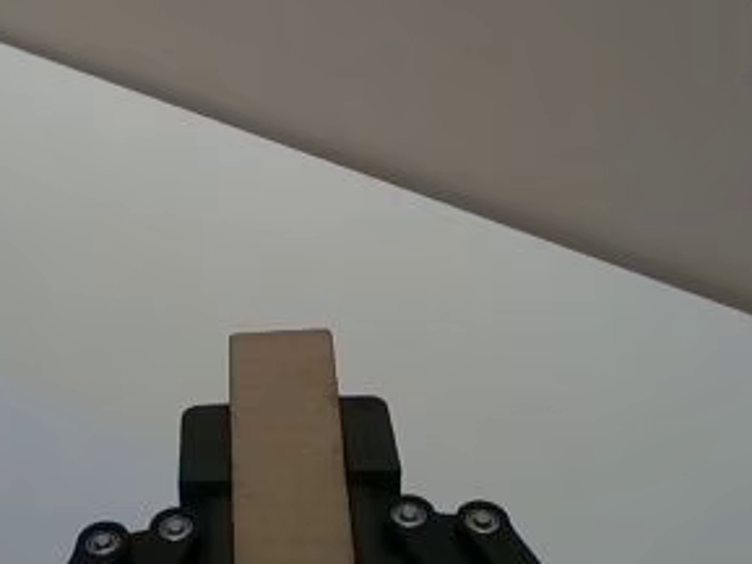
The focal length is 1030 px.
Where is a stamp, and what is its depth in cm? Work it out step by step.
Location: (287, 484)
Edges: (231, 489), (351, 483)
Apparent size = sqrt((351 - 231)^2 + (489 - 483)^2) = 120 px
Physical size ≈ 1.7 cm
Depth = focal length * physical size / apparent size = 1030 * 1.7 / 120 = 14.6 cm
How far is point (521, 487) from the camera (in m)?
0.34
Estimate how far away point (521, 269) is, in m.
0.43
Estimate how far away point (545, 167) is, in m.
0.43
